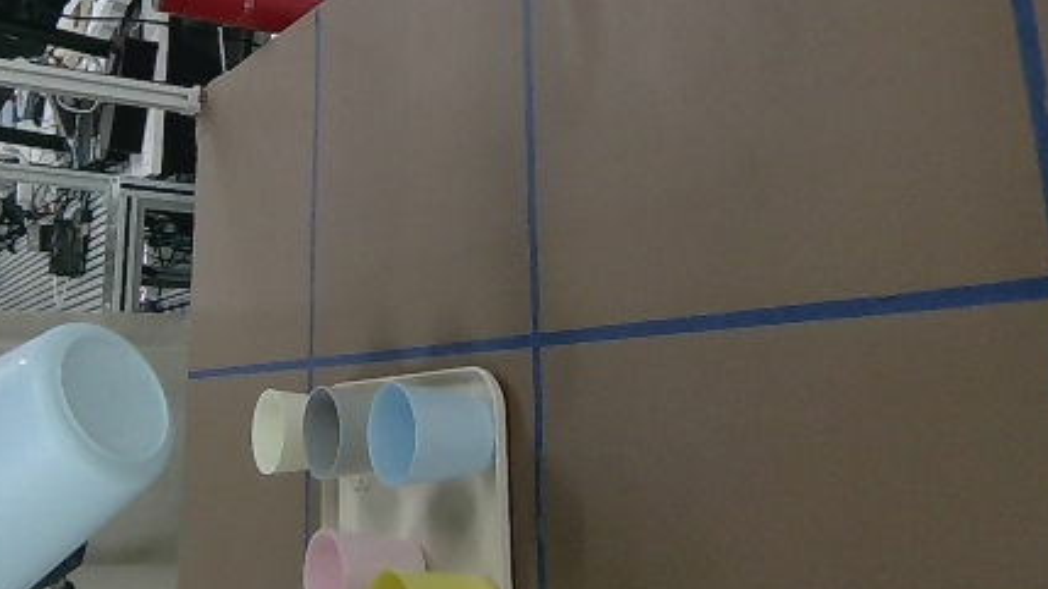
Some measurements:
the light blue cup broader than 13 centimetres
Reply YES or NO.
NO

Camera-to-light blue cup range?
81.7 centimetres

What's your best estimate of how long the light blue cup is?
9.5 centimetres

